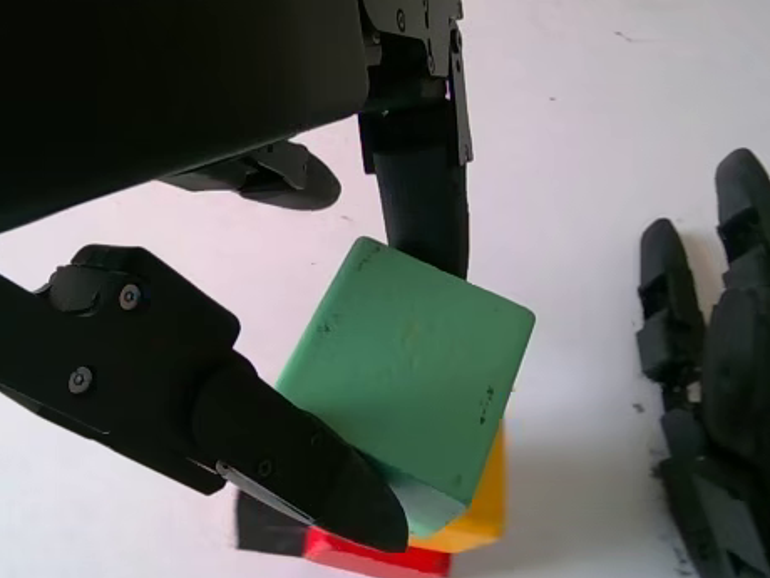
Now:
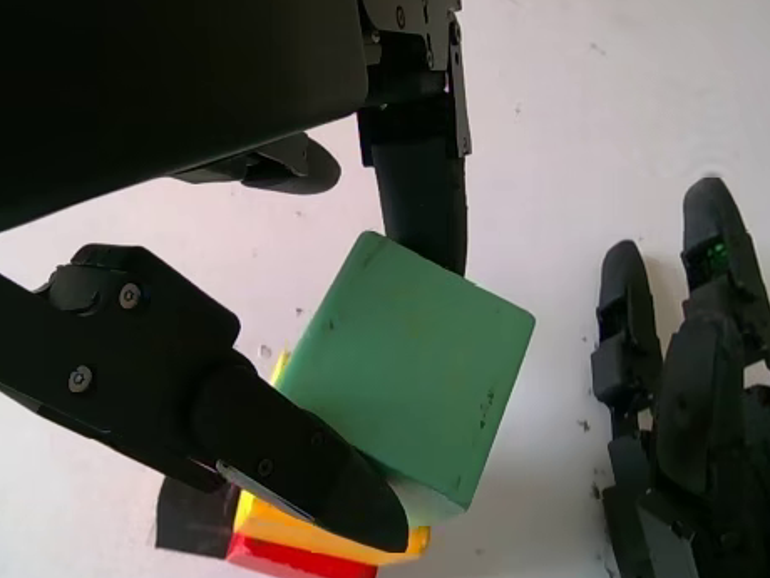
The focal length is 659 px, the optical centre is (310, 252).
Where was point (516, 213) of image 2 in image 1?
[554, 205]
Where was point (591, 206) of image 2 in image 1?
[628, 192]
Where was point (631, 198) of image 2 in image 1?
[668, 180]
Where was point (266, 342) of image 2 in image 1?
hidden
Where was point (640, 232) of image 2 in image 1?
[678, 211]
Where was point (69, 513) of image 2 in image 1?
[152, 521]
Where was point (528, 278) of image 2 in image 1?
[571, 268]
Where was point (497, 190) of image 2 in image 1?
[534, 183]
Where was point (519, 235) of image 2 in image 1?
[559, 226]
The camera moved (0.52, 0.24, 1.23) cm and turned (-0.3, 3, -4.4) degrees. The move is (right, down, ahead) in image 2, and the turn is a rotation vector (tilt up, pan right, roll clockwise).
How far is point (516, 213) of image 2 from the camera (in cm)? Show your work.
Match in image 1: (554, 205)
Lens distortion: small
With the camera's turn undone = (554, 205) rotated by (0.3, -3, 4.4) degrees = (519, 220)
Shift in y = 220 - 213 = 7 px, too small to triangulate
Depth ≈ 31.4 cm
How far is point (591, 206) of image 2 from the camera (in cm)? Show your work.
Match in image 1: (628, 192)
Lens distortion: small
With the camera's turn undone = (628, 192) rotated by (0.3, -3, 4.4) degrees = (590, 213)
Shift in y = 213 - 206 = 7 px, too small to triangulate
Depth ≈ 32.1 cm
